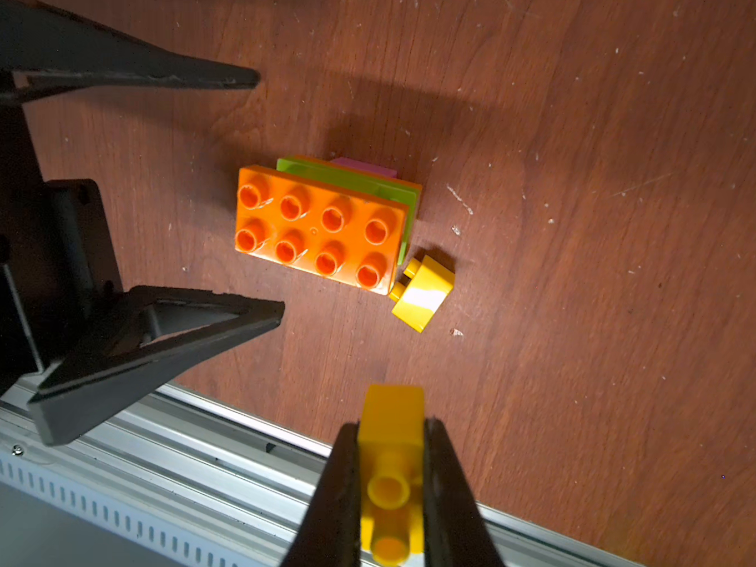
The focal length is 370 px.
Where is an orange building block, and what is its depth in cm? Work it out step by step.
Pixel: (327, 230)
Opposite edges: (237, 207), (398, 250)
Apparent span = sqrt((398 - 237)^2 + (250 - 207)^2) = 167 px
Physical span: about 6.8 cm
Distance from the camera = focal length * physical span / apparent span = 370 * 6.8 / 167 = 15.1 cm
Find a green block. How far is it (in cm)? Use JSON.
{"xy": [408, 191], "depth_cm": 16.7}
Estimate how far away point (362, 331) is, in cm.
22.2
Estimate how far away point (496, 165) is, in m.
0.181
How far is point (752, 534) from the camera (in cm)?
20.8
